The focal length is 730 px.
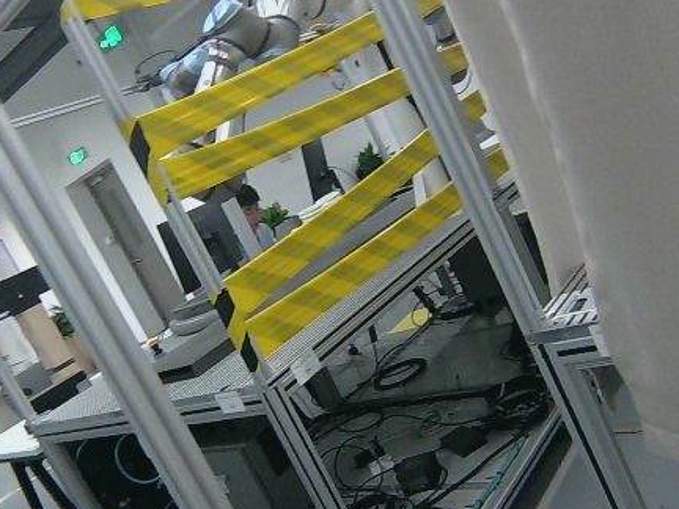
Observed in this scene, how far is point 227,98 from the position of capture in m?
1.677

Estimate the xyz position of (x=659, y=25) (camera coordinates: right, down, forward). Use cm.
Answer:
(36.3, -25.9, 84.0)

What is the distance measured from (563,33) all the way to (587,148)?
0.142 m

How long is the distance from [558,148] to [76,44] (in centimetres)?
96.0

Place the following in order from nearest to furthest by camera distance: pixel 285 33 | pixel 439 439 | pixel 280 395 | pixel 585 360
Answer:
pixel 585 360 < pixel 280 395 < pixel 285 33 < pixel 439 439

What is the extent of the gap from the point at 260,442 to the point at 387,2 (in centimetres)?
151.6

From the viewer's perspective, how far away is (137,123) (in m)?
1.472

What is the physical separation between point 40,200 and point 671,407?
2.678 feet

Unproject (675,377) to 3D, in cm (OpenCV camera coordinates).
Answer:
(43.3, 16.0, 94.1)

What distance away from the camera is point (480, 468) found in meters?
2.261

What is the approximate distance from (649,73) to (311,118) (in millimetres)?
1123

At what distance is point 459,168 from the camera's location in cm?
104.0

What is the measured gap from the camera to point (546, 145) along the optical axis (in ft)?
3.753

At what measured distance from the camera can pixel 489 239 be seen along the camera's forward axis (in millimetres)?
1058

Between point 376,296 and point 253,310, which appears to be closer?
point 253,310

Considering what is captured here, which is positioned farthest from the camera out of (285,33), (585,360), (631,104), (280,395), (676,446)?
(285,33)

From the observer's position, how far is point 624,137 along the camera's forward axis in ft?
2.935

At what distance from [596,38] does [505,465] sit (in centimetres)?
161.2

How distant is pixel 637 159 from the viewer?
2.936 feet

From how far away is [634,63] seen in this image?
866 millimetres

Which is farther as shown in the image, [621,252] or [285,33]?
[285,33]

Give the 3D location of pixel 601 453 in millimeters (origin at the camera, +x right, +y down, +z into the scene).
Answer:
(389, 296, 1078)

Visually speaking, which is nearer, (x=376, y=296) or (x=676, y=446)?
(x=676, y=446)
